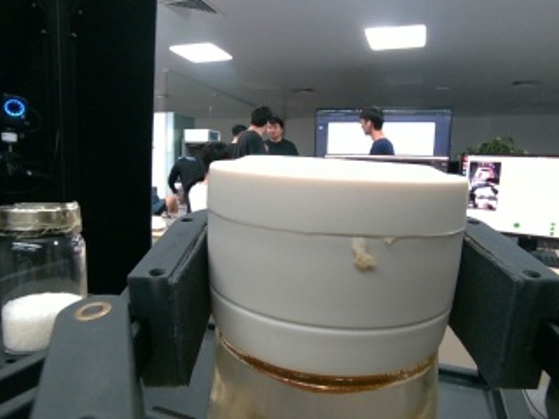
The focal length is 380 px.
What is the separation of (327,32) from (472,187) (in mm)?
2409

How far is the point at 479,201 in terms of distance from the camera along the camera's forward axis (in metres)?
1.660

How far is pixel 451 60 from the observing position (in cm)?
376.6

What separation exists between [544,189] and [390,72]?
307.2 cm

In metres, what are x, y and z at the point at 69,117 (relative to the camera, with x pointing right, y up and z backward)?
(-0.762, 0.332, -1.391)

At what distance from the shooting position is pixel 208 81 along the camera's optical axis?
5.015m

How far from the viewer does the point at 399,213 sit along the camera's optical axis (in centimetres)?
6.4

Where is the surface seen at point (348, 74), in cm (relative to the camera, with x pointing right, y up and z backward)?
(79.9, 156.3, -437.2)

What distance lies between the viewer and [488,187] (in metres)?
1.639

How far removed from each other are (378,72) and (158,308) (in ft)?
15.125

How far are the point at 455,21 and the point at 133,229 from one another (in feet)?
10.064

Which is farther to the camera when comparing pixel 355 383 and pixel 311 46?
pixel 311 46

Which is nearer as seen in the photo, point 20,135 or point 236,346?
point 236,346

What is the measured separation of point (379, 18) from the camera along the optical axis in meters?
3.165

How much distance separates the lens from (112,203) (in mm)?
1413

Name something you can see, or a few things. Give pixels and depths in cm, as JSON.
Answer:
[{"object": "white lid", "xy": [338, 254], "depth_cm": 6.4}]

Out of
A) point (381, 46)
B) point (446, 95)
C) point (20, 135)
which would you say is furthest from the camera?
point (446, 95)

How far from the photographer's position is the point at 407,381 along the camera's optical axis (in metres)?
0.072
